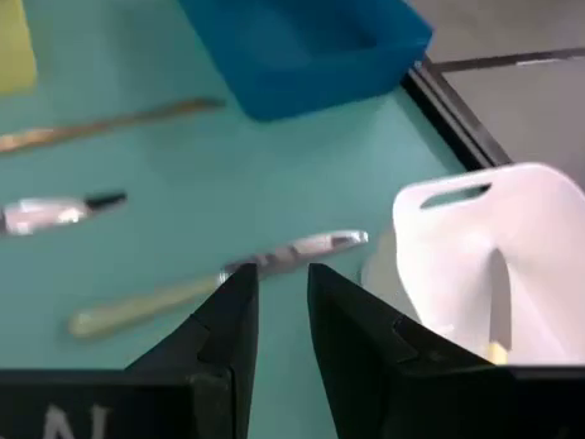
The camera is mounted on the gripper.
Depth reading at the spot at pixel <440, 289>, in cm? It's 31.8cm away.
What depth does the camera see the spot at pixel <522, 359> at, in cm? About 30.0cm.
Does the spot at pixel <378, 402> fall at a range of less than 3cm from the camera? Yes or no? no
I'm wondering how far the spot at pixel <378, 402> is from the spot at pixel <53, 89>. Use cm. Estimated: 38.4cm.
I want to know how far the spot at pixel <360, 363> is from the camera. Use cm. It's about 7.5cm away.
